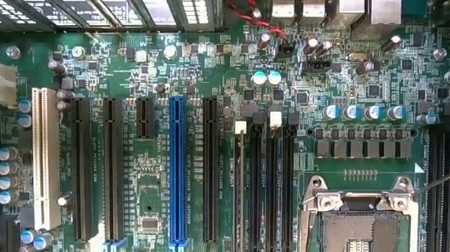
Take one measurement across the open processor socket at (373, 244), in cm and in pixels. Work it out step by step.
Physical size ≈ 7.6 cm
Opposite edges: (299, 244), (417, 245)
Size in the image = √((417 − 299)² + (245 − 244)²) = 118 px
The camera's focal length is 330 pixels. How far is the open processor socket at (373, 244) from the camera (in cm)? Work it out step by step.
Distance from the camera = focal length × physical size ÷ size in the image = 330 × 7.6 ÷ 118 = 21.3 cm
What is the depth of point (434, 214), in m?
0.208
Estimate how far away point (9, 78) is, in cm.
20.2
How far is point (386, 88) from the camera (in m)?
0.208
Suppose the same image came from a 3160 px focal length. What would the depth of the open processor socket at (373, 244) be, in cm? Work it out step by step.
Distance from the camera = focal length × physical size ÷ size in the image = 3160 × 7.6 ÷ 118 = 203.5 cm
